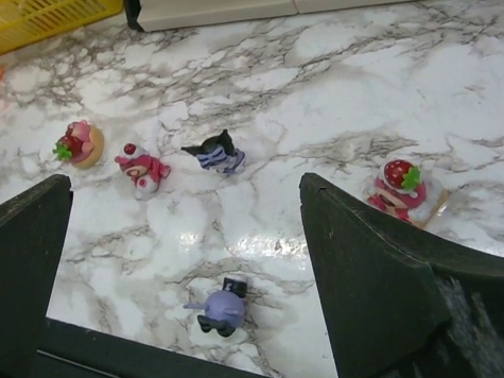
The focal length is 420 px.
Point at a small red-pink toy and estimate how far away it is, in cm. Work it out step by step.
Pixel: (144, 168)
Edges: (119, 156), (158, 185)
Apparent span = √((158 − 119)² + (185 − 156)²) = 49 px
Actual span ≈ 5.6 cm
Distance from the camera = focal length × actual span / apparent span = 420 × 5.6 / 49 = 48.0 cm
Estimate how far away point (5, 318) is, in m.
0.10
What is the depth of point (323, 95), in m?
0.43
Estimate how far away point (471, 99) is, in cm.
35.5
